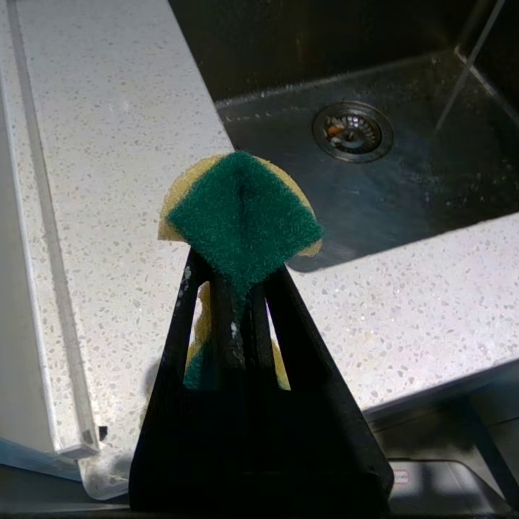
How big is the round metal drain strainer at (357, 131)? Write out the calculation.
Physical span ≈ 11.8 cm
Opposite edges: (313, 131), (391, 131)
Apparent span = 391 - 313 = 78 px
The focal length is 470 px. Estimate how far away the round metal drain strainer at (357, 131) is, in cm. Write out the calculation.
Depth = focal length · physical span / apparent span = 470 · 11.8 / 78 = 71.1 cm
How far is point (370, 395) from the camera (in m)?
0.30
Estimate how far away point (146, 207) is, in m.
0.36
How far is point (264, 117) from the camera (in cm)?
71.0
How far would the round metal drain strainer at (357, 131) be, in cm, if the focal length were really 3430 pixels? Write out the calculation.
Depth = focal length · physical span / apparent span = 3430 · 11.8 / 78 = 518.9 cm
